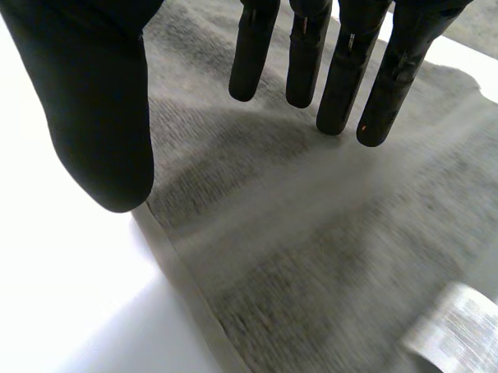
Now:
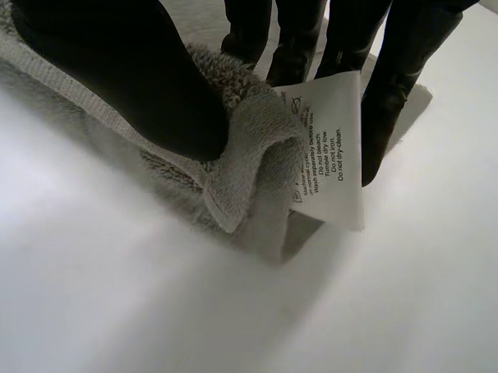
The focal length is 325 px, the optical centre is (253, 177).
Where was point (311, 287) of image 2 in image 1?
out of view
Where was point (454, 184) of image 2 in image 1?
out of view
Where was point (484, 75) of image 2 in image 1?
out of view
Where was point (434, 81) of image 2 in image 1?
out of view
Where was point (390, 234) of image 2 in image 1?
out of view
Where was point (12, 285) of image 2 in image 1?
out of view
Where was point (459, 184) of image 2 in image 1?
out of view
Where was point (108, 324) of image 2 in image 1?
out of view
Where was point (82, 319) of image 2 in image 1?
out of view
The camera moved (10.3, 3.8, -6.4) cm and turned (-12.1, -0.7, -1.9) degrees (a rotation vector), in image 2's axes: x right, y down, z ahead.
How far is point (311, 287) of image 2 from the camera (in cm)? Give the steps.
In image 1: out of view, so can't triangulate
Depth ≈ 18.3 cm
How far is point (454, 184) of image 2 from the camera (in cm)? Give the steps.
In image 1: out of view, so can't triangulate
Depth ≈ 25.9 cm
